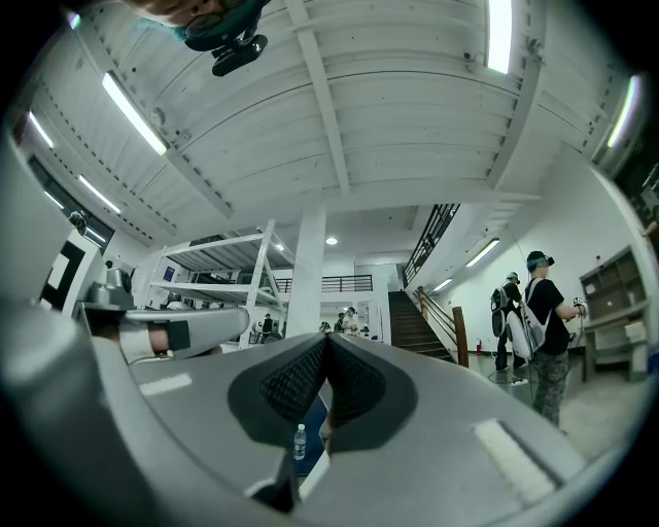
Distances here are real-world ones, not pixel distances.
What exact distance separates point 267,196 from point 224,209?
2.552 ft

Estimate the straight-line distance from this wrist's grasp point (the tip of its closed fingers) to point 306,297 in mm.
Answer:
1263

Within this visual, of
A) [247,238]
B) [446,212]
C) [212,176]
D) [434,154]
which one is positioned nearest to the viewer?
[247,238]

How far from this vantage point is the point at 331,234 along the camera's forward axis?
22.933ft

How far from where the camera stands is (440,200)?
5.293ft

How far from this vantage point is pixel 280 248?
1388 millimetres

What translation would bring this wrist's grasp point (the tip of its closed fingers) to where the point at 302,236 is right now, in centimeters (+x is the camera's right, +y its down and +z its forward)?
(-28.7, -29.3, 152.8)

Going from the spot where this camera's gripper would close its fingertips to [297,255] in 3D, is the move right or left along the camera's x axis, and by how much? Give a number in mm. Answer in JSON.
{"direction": "left", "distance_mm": 318}

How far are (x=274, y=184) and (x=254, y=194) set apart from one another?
36.6 cm

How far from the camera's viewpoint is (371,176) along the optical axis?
172.1cm

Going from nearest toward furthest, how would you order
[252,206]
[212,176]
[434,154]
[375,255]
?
[434,154], [212,176], [252,206], [375,255]

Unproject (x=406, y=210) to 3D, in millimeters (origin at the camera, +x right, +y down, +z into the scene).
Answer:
(2949, -1863, 5534)

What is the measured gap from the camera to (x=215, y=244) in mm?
1261

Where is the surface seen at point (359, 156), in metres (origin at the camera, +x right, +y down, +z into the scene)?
(0.328, -1.111, 1.512)

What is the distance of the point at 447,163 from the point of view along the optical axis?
1.40 metres

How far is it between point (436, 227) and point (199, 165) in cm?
497.0

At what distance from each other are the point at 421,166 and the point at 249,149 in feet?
6.45

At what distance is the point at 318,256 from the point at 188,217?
2.81 m

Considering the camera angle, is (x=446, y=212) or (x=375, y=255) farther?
(x=375, y=255)

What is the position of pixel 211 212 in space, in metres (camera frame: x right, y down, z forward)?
(-2.043, -0.799, 2.264)

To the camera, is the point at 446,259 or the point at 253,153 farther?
the point at 446,259

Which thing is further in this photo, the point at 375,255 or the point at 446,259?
the point at 375,255

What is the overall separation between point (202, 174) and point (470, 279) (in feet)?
19.52

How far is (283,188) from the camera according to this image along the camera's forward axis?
6.344 ft

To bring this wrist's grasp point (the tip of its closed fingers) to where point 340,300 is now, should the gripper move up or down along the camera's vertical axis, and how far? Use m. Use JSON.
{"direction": "down", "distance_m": 1.758}

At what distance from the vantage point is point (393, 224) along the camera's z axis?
6288 millimetres

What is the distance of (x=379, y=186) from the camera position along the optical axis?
177.9 centimetres
